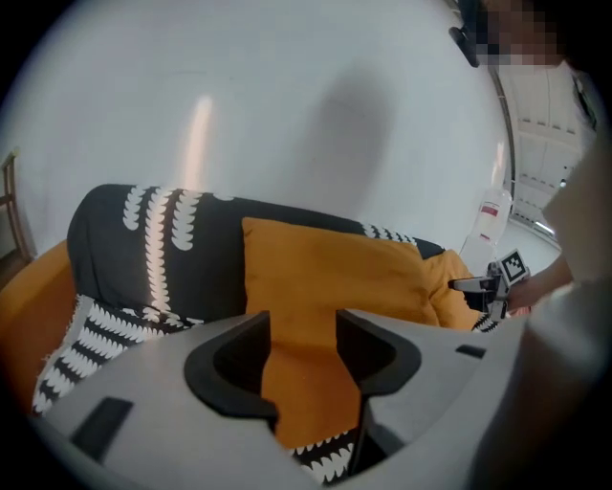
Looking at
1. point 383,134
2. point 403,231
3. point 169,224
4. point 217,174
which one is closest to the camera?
point 169,224

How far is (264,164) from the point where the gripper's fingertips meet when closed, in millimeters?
319

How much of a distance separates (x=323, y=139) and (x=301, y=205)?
7.06 inches

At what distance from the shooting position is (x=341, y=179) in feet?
1.217

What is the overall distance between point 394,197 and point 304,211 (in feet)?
1.112

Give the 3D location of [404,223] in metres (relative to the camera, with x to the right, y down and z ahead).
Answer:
(0.415, -0.073, 0.516)

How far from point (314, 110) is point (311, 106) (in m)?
0.012

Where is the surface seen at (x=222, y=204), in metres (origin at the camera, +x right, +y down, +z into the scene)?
(-0.168, -0.077, 0.273)

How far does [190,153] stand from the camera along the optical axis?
0.245m

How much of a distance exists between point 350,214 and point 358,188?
0.271 feet

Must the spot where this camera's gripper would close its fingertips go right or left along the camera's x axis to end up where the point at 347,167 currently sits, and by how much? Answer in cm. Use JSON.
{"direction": "right", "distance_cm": 11.4}

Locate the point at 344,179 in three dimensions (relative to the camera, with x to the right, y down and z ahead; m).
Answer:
(0.115, -0.171, 0.373)

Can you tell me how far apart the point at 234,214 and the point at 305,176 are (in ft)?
0.634

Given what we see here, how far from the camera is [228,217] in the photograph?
269mm

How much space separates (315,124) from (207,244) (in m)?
0.361

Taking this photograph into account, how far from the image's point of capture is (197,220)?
0.810 ft

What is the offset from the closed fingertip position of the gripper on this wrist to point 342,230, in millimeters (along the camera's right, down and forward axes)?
(99, -84, 270)

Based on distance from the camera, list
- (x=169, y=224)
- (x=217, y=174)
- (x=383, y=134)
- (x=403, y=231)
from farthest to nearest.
(x=403, y=231) → (x=383, y=134) → (x=217, y=174) → (x=169, y=224)

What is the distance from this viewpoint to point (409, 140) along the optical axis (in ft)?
1.235

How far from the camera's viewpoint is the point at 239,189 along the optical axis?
311 millimetres

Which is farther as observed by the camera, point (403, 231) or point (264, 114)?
point (403, 231)

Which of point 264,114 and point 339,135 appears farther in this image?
point 339,135

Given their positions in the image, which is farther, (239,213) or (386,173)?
(386,173)

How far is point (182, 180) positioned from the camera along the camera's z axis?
0.261 metres

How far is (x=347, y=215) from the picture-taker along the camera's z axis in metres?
0.419

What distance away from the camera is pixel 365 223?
44.4 centimetres
